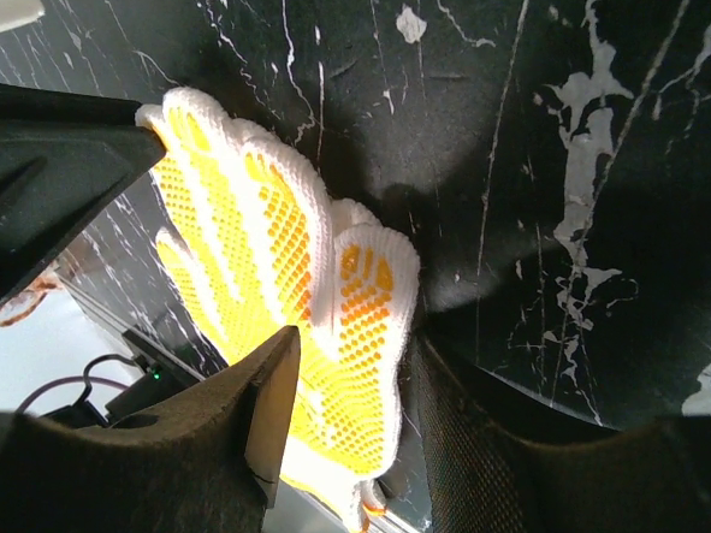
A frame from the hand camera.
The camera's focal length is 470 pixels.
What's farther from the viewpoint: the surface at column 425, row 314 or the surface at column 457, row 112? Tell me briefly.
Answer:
That would be the surface at column 425, row 314.
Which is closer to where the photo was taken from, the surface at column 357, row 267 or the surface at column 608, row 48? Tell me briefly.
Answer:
That's the surface at column 608, row 48.
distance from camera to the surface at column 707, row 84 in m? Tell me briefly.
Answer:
0.066 m, roughly.
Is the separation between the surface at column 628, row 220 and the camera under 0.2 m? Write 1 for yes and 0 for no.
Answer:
1
